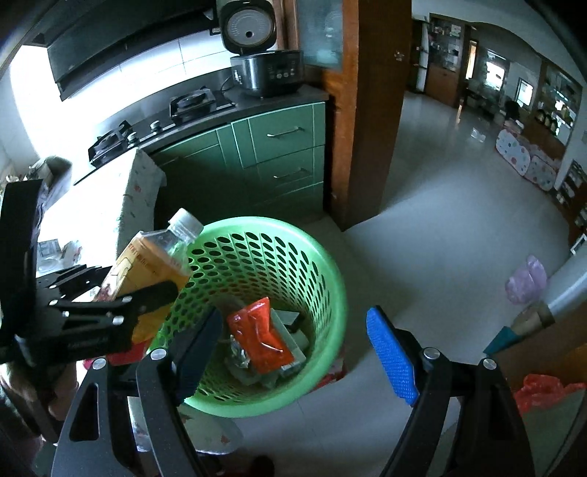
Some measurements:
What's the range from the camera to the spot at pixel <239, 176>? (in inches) 34.6in
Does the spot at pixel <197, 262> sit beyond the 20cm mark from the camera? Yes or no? Yes
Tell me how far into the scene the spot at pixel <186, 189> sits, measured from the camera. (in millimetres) 805mm
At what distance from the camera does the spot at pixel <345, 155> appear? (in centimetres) 91.5cm
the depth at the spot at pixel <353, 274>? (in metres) 1.108m
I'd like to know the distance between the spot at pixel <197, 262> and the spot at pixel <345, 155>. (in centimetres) 81.6cm
